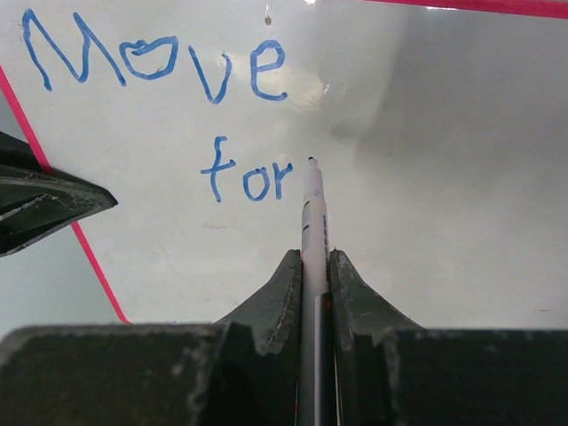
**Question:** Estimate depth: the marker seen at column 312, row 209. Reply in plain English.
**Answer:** It's about 15.3 centimetres away.

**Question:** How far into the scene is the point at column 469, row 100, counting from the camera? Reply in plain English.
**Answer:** 17.8 centimetres from the camera.

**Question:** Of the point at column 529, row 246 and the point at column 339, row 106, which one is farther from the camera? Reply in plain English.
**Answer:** The point at column 529, row 246 is the more distant one.

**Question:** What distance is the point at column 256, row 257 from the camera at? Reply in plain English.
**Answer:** 27.8 centimetres or so.

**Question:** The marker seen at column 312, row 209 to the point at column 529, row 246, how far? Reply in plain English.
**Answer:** Somewhere around 16.6 centimetres.

